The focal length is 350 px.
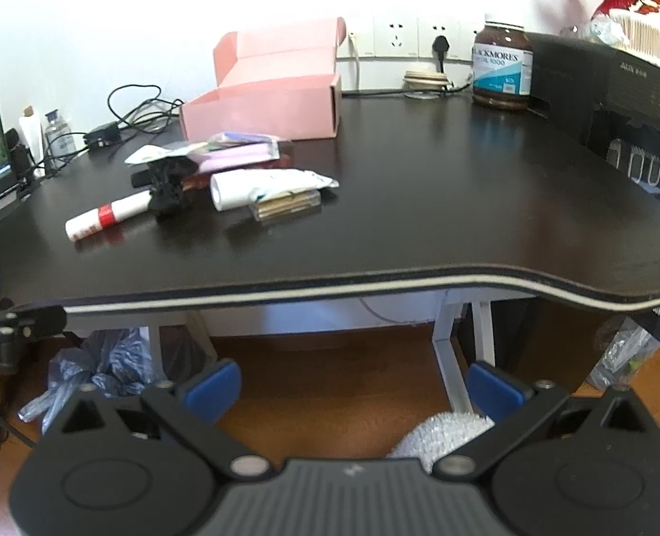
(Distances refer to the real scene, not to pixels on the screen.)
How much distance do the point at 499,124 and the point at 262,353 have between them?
929 mm

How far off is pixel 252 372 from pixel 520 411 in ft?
3.389

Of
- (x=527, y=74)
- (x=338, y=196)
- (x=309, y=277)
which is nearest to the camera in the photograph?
(x=309, y=277)

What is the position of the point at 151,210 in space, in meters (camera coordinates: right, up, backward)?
(-0.148, 0.048, -0.261)

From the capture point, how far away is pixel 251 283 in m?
0.176

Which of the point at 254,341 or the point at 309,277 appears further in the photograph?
the point at 254,341

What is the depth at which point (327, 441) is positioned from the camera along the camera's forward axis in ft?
2.721

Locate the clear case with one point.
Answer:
(285, 206)

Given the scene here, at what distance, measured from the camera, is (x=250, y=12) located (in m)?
0.532

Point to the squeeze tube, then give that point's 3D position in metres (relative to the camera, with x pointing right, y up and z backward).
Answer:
(264, 187), at (-0.043, 0.053, -0.224)

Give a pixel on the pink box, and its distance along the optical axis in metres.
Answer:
(264, 104), 0.336 metres

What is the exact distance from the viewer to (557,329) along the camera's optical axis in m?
0.607

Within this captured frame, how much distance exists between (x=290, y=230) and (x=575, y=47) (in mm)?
496

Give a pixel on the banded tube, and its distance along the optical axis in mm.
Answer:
(108, 216), 242 mm

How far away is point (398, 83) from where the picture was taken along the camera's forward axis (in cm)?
61.8

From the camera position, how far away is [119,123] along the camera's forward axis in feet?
2.059

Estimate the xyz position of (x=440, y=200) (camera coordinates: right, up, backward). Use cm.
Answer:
(7.5, 4.7, -23.0)

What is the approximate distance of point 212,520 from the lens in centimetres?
4.0

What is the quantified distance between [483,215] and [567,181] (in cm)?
12.7

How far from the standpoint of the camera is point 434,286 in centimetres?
17.7

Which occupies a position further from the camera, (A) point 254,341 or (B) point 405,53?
(A) point 254,341
